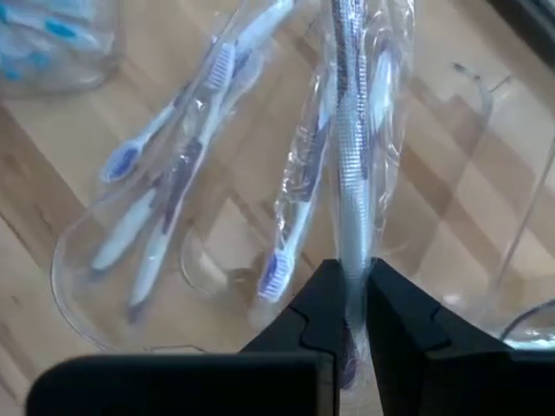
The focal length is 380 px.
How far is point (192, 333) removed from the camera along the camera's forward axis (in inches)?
9.42

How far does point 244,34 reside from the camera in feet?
0.858

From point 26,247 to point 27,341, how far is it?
0.187ft

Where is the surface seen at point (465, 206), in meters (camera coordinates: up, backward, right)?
(0.001, -0.243, 0.129)

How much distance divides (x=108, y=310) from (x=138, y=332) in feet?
0.076

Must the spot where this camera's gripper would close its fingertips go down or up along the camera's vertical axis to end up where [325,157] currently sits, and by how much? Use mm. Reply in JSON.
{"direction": "up", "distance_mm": 52}

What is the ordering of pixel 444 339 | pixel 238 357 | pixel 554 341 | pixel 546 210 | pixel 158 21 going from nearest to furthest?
pixel 238 357 < pixel 444 339 < pixel 554 341 < pixel 546 210 < pixel 158 21

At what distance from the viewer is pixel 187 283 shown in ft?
0.799

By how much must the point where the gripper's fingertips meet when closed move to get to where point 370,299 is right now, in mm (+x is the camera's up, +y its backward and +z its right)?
(-3, 23, -2)

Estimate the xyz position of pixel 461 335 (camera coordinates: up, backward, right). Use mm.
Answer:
(-21, -59, 30)

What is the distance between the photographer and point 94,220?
0.828ft

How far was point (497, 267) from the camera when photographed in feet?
0.772

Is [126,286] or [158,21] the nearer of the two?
[126,286]

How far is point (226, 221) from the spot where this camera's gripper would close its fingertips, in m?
0.151

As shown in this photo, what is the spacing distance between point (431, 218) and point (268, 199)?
0.362 feet

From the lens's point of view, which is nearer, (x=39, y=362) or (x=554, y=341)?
(x=554, y=341)

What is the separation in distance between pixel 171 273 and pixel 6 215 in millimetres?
111

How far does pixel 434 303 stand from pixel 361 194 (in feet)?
0.115

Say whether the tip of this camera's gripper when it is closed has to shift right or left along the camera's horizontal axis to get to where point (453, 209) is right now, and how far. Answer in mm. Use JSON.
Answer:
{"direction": "right", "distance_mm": 97}

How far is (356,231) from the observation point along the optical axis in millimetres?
97

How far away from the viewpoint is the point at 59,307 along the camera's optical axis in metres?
0.246

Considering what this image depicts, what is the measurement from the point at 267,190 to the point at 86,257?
0.398 feet

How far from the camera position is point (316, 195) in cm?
24.6

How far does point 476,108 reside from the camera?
25.2cm

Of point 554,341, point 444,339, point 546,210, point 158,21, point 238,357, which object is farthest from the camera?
point 158,21

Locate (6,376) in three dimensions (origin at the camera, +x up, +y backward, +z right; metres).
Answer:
(-0.101, -0.242, -0.161)

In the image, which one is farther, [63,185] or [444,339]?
[63,185]
